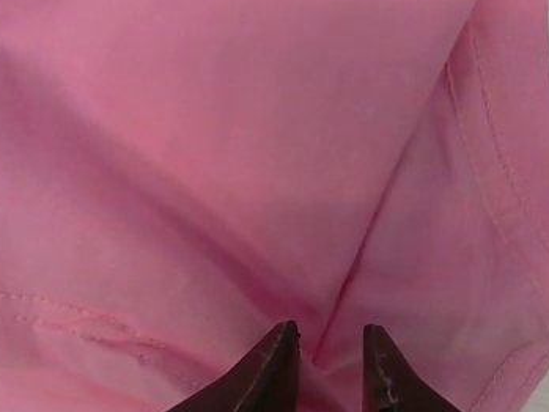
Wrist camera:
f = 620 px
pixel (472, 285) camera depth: 15.1 cm.
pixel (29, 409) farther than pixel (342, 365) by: 3.2 cm.
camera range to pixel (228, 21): 15.3 cm.
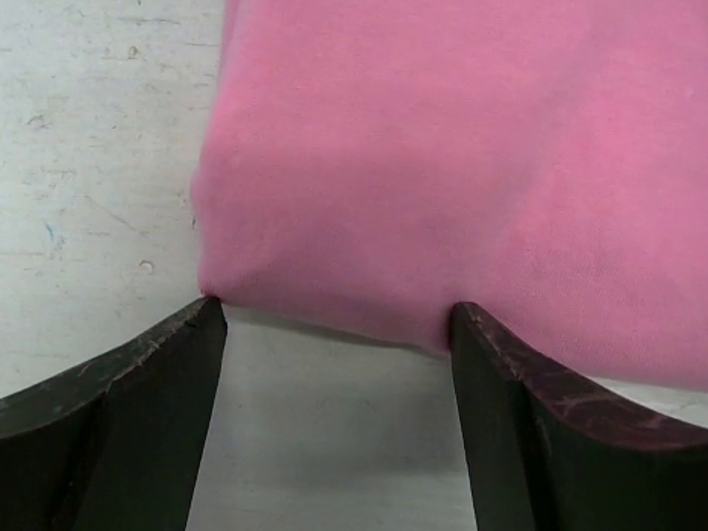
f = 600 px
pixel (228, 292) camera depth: 15.3 cm.
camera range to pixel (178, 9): 14.9 cm.
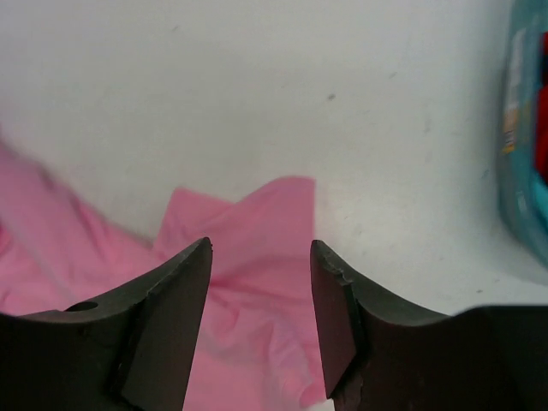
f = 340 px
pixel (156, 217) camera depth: 38.8 cm.
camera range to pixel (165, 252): 38.4 cm.
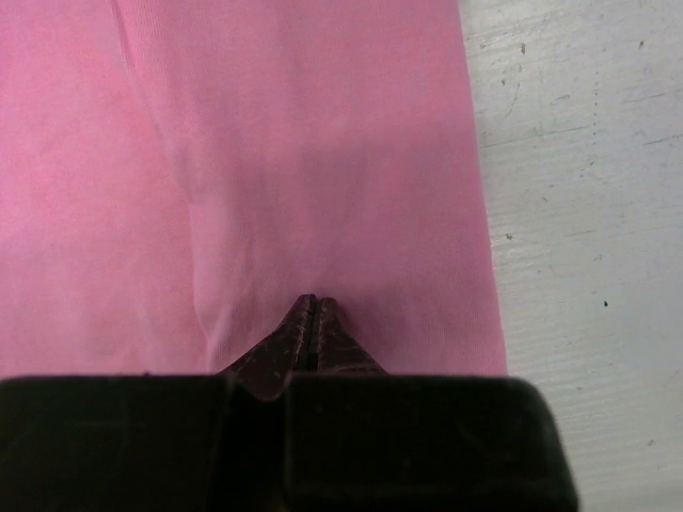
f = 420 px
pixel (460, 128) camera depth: 13.2 cm.
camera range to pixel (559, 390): 15.7 cm.
